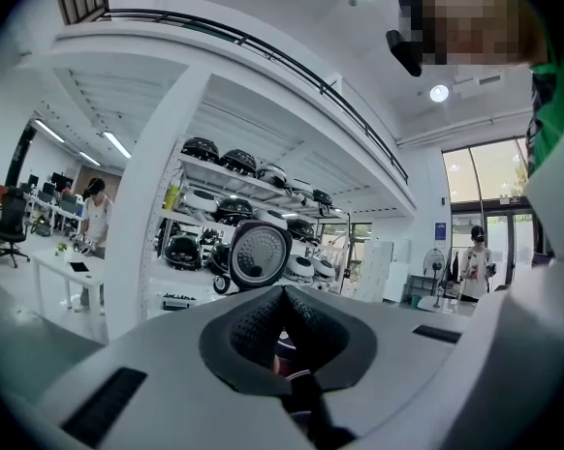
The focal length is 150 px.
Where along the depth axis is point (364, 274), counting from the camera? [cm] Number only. 423.5
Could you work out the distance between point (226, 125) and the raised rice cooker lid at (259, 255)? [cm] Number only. 221.9
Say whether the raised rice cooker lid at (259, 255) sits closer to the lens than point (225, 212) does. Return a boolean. true
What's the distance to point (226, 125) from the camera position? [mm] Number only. 1870
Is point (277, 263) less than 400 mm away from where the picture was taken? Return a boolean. false
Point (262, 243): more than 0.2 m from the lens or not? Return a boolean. true
